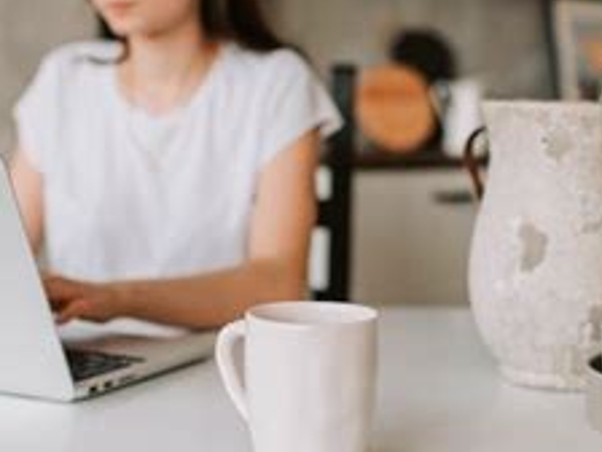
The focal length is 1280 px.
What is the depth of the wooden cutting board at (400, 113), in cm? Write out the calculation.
Edge pixels: (394, 62), (394, 154)
Actual size ≈ 22.7 cm
Size in the image = 154 − 62 = 92 px
Depth = focal length × actual size ÷ size in the image = 1280 × 22.7 ÷ 92 = 315.8 cm
